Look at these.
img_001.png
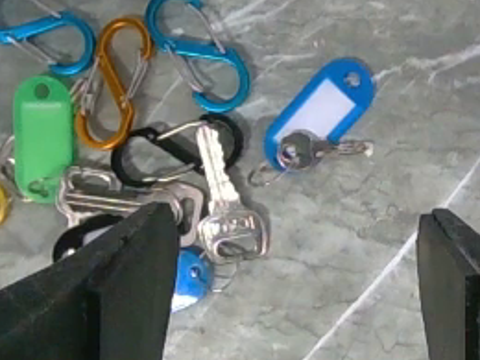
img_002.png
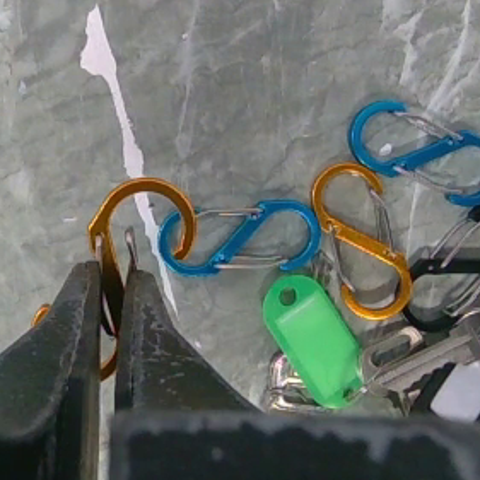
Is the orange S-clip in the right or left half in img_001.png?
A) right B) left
B
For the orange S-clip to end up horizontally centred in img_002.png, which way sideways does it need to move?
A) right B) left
B
